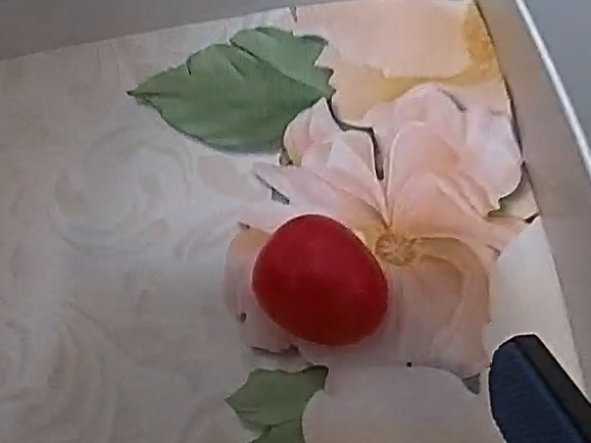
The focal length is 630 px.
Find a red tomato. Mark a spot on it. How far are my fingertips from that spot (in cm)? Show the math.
Where the fingertips would meet: at (238, 339), depth ≈ 12.9 cm
Red tomato: at (318, 283), depth ≈ 14.6 cm
Ahead = object depth - fingertip depth = 14.6 - 12.9 = 1.7 cm
Right of the fingertips ≈ 1.9 cm
Down from the fingertips ≈ -0.9 cm
Straight-line distance = √(ahead² + right² + down²) = √(1.7² + 1.9² + (-0.9)²) = 2.7 cm
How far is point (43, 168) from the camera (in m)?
0.21
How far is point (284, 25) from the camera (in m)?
0.22
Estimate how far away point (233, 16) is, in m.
0.22
